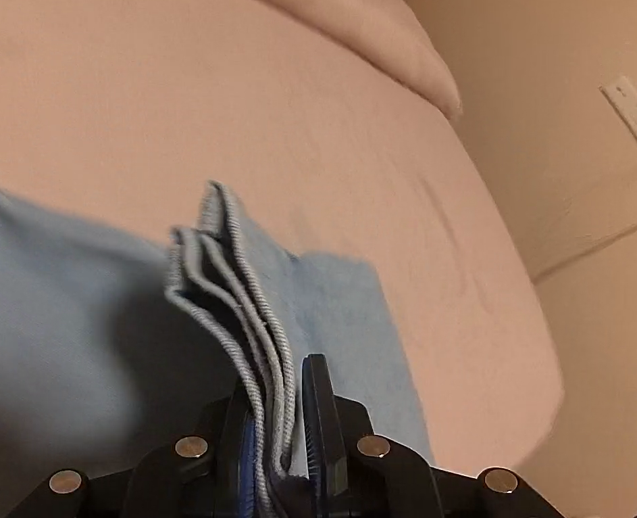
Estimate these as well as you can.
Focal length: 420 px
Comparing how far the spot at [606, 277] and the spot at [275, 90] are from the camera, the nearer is the spot at [275, 90].
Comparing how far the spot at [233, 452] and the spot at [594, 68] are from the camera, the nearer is the spot at [233, 452].
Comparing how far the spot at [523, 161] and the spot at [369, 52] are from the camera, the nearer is the spot at [369, 52].
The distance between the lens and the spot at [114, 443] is six inches.
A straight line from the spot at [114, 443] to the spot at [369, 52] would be twenty-eight inches long.
